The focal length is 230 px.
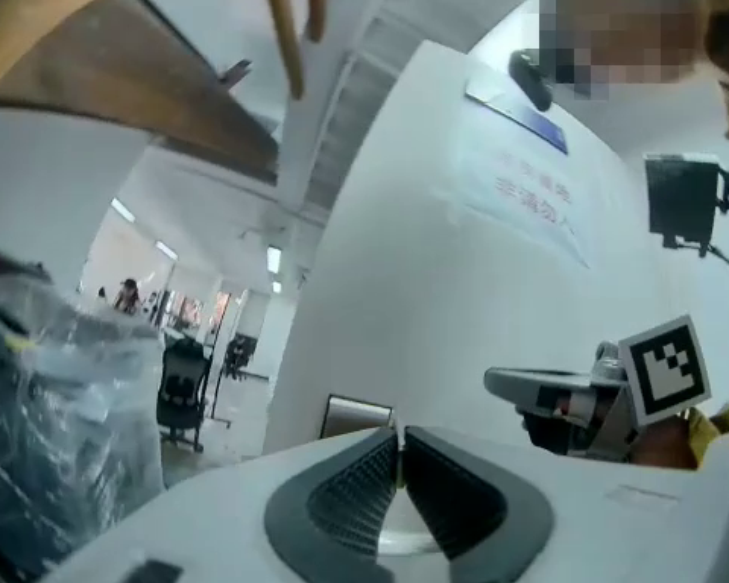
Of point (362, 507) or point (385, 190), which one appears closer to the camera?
point (362, 507)

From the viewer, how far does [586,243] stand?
0.321 m

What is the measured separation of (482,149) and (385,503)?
47.8cm

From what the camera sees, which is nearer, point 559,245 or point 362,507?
point 362,507

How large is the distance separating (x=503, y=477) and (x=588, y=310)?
412 millimetres

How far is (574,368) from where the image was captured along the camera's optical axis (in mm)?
257

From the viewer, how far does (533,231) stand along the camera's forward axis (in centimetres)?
30.8

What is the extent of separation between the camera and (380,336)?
0.821 ft

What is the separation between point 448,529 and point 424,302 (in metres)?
0.225

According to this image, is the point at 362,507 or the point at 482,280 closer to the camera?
the point at 362,507

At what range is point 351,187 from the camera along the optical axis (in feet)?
0.975

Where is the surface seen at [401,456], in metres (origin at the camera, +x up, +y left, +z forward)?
(-0.081, -0.017, 0.094)

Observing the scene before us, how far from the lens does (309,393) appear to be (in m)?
0.227

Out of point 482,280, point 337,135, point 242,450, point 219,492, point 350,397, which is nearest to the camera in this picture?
point 219,492

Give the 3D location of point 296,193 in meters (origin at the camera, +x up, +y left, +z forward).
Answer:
(0.905, 0.626, 2.046)

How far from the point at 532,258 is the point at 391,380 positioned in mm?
277

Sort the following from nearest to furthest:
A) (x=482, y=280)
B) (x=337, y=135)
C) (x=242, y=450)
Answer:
(x=482, y=280) → (x=337, y=135) → (x=242, y=450)

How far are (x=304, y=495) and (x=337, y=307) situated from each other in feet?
0.686

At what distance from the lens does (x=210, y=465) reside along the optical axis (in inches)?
58.48

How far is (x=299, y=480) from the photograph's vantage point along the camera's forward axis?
5.8 cm

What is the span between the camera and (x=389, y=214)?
0.291 metres

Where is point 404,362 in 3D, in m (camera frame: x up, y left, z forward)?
(-0.079, -0.045, 0.244)

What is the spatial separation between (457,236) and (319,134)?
1.490 meters
